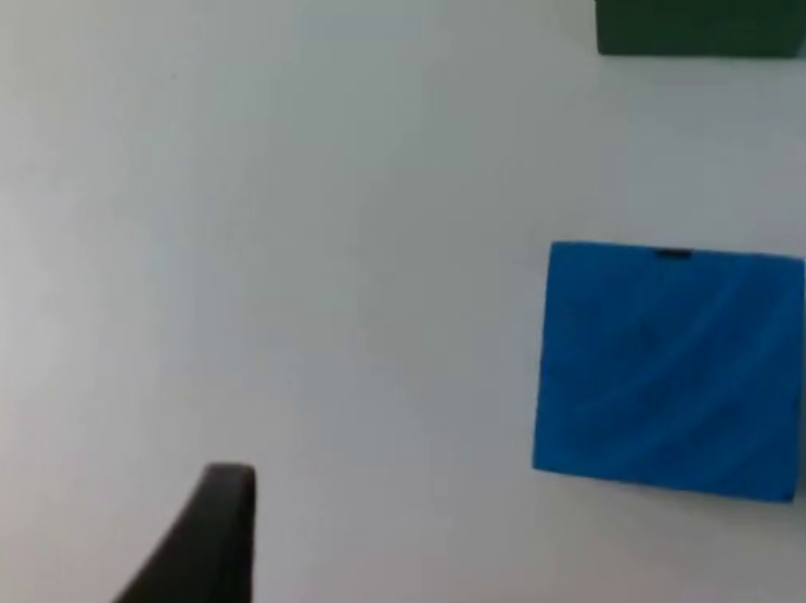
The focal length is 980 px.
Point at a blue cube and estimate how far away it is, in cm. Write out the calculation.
Pixel: (671, 372)
Opposite edges: (663, 488), (682, 249)
Size in pixels = sqrt((682 - 663)^2 + (488 - 249)^2) = 240 px
Actual size ≈ 4.8 cm
Depth = focal length * actual size / size in pixels = 980 * 4.8 / 240 = 19.6 cm
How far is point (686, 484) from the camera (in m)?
0.193
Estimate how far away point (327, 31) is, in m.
0.305
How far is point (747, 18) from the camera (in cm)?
23.7
